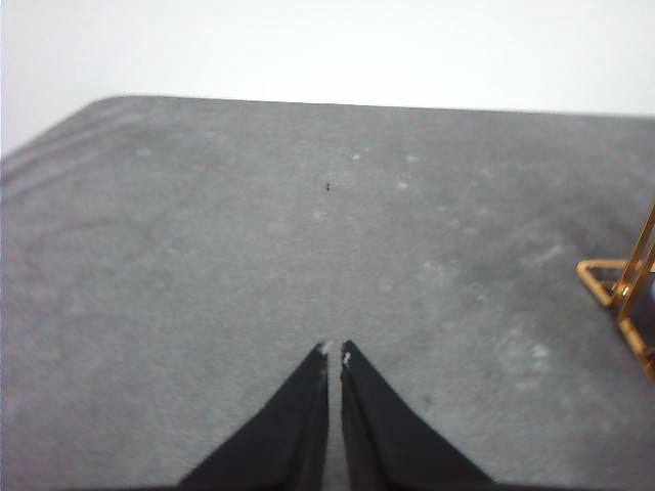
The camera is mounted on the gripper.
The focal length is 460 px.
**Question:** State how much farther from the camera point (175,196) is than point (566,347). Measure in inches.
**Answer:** 6.1 inches farther.

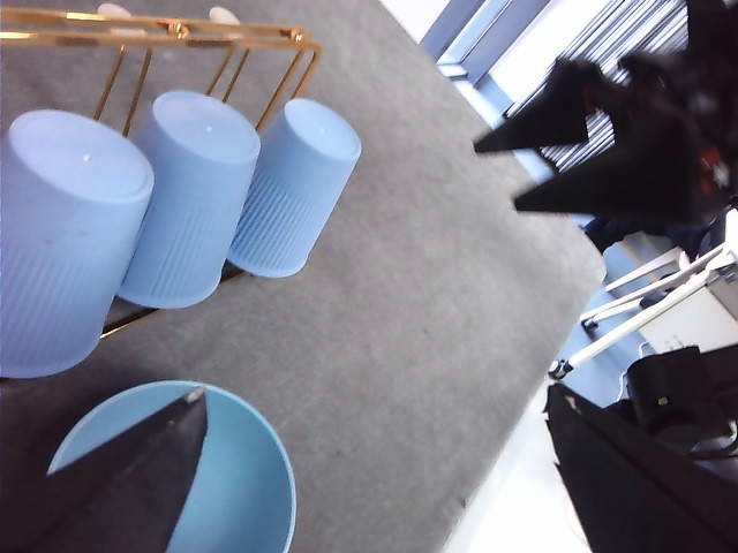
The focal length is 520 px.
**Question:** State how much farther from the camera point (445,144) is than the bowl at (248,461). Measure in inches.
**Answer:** 19.6 inches farther.

